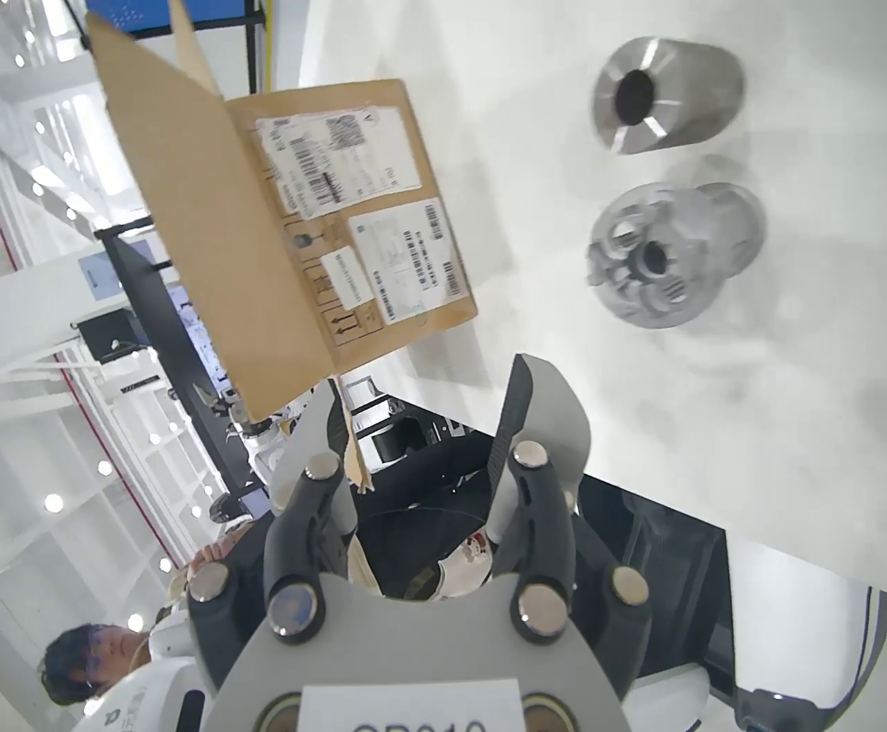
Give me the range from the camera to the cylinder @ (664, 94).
approximately 10.7 cm
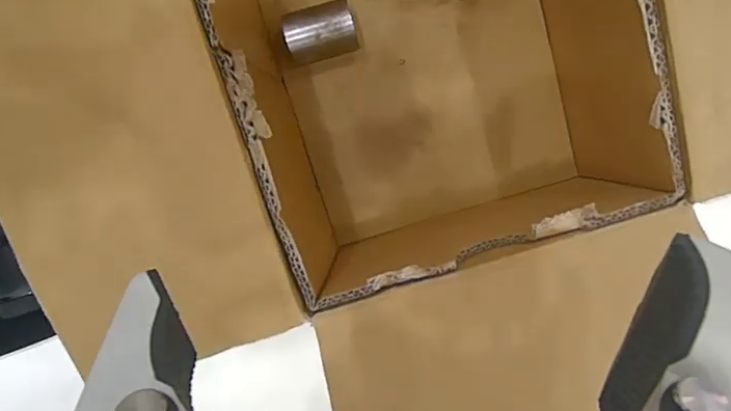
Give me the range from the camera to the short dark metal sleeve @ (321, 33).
approximately 36.3 cm
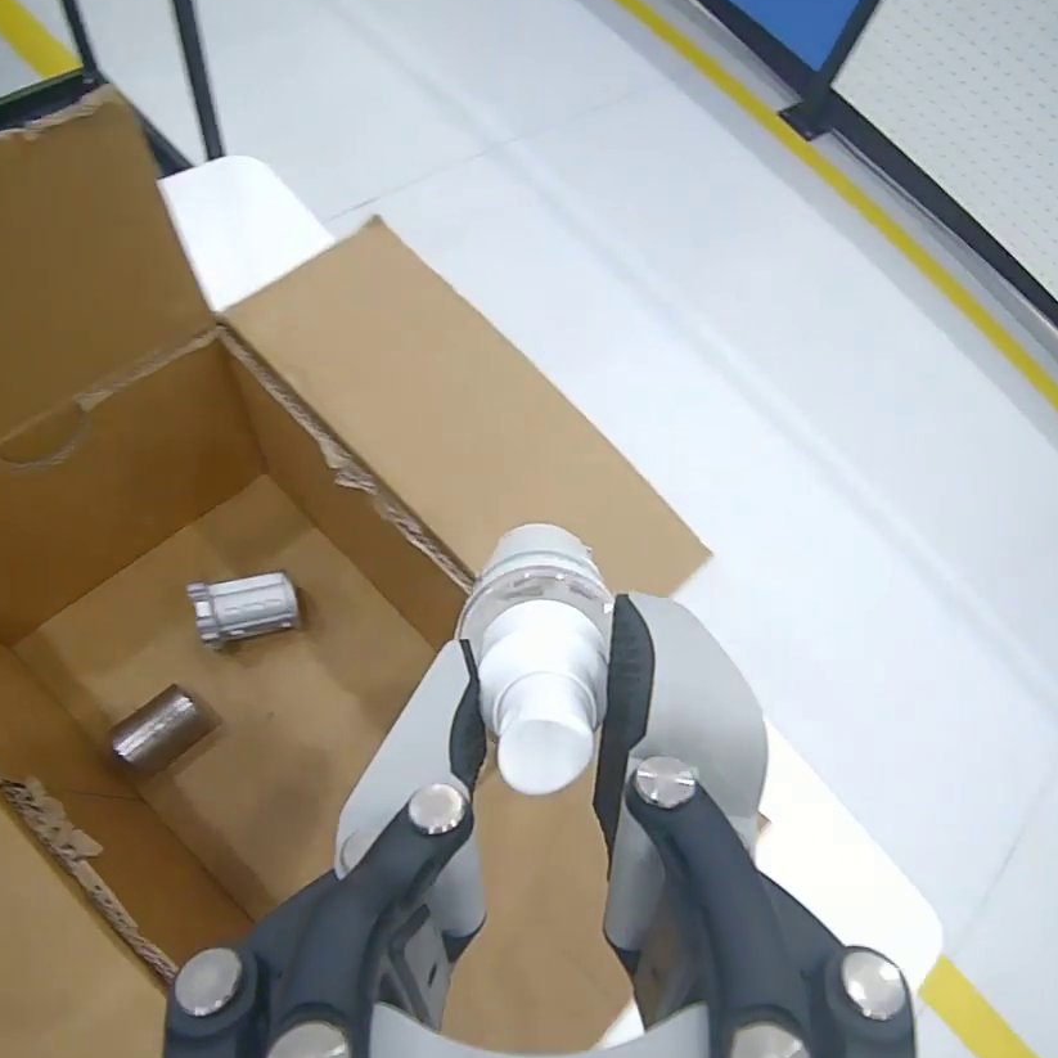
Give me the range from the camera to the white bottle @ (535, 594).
approximately 12.3 cm
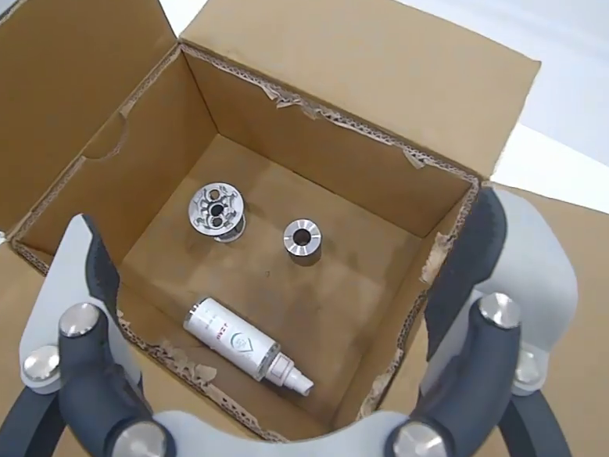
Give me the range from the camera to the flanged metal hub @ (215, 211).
approximately 39.7 cm
